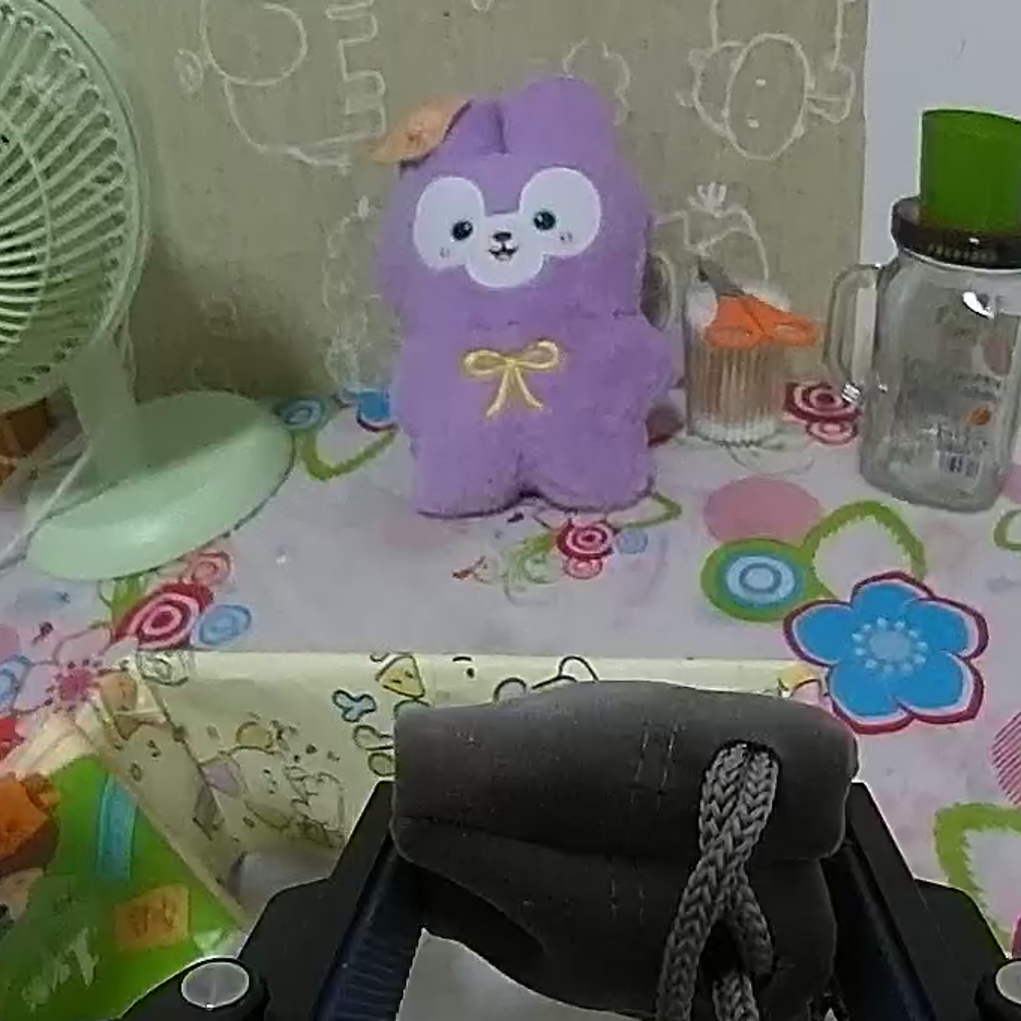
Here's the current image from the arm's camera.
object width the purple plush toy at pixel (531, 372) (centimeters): 12
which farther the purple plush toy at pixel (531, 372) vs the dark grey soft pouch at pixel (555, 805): purple plush toy
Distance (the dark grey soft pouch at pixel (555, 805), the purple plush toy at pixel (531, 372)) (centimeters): 35
